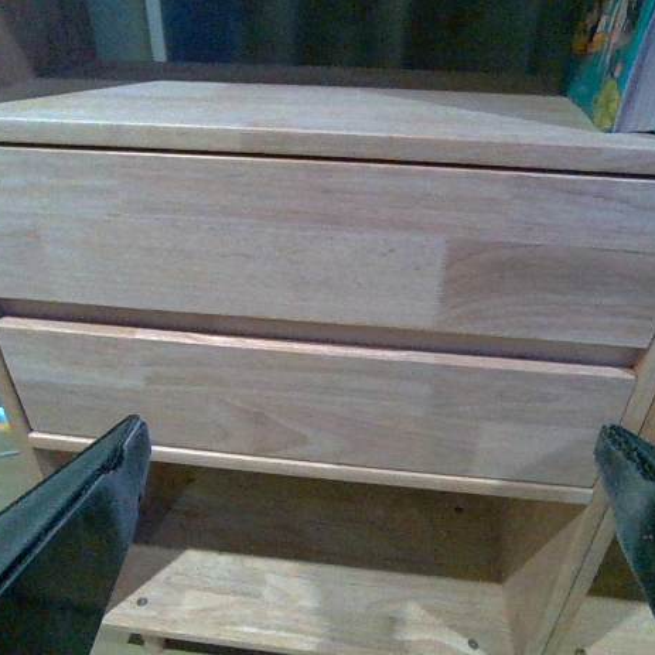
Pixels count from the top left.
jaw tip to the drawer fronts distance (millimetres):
325
